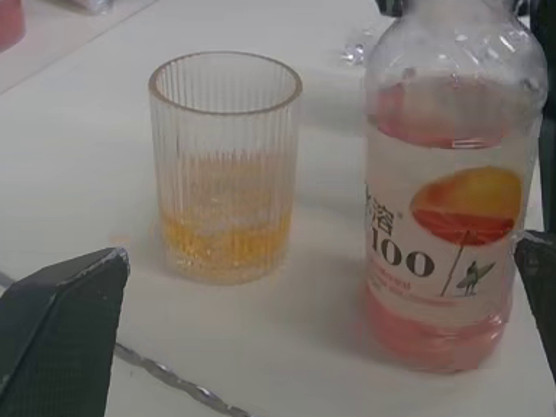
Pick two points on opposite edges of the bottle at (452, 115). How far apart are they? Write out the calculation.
True span ≈ 5.7 cm
Edges: (367, 115), (540, 115)
Apparent span = 540 - 367 = 173 px
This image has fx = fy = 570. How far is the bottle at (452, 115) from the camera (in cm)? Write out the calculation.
Distance = focal length · true span / apparent span = 570 · 5.7 / 173 = 18.8 cm
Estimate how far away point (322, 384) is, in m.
0.237
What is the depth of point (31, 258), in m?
0.288
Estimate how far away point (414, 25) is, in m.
0.186
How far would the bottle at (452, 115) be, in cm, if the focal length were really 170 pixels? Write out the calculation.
Distance = focal length · true span / apparent span = 170 · 5.7 / 173 = 5.6 cm
